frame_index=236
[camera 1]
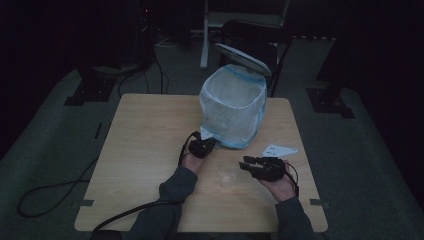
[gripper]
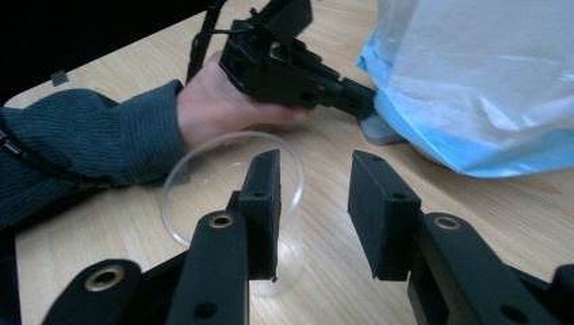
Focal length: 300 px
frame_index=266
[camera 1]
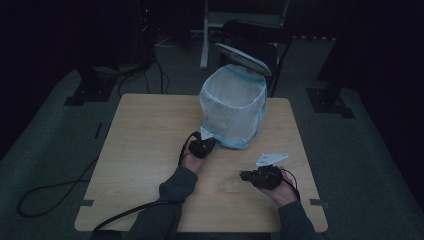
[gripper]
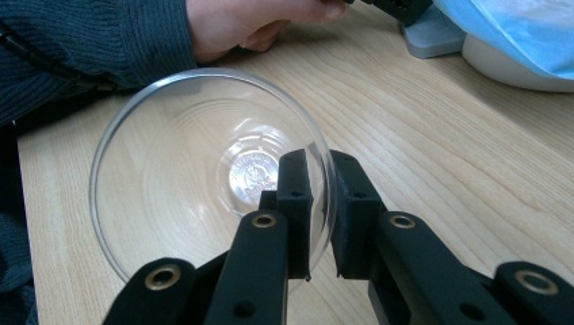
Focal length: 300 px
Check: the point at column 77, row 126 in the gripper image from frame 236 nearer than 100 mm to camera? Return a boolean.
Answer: false
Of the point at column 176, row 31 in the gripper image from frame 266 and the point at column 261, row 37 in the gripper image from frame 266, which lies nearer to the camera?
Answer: the point at column 176, row 31 in the gripper image from frame 266
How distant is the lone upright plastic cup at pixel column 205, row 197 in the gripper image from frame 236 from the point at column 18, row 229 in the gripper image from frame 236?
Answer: around 177 mm
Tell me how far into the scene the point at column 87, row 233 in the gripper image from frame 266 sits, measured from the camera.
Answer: around 189 mm
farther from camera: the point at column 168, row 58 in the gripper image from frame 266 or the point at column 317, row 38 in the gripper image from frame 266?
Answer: the point at column 317, row 38 in the gripper image from frame 266
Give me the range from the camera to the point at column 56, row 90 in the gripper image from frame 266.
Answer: around 219 mm
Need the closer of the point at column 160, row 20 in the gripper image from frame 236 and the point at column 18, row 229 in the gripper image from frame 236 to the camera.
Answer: the point at column 18, row 229 in the gripper image from frame 236
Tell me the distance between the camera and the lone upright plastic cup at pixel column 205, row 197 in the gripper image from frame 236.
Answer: around 260 mm
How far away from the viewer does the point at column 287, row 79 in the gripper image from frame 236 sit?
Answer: around 219 mm
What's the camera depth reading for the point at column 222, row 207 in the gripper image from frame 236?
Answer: around 249 mm
